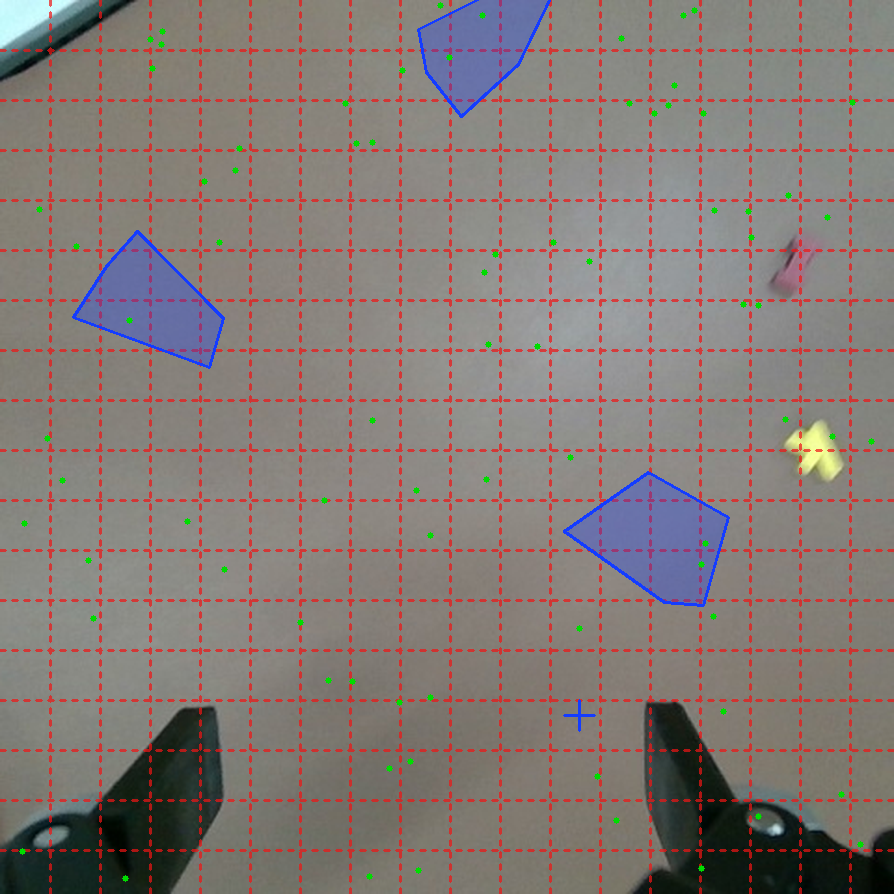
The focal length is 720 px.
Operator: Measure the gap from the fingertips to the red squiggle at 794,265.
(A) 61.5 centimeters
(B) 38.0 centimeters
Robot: B
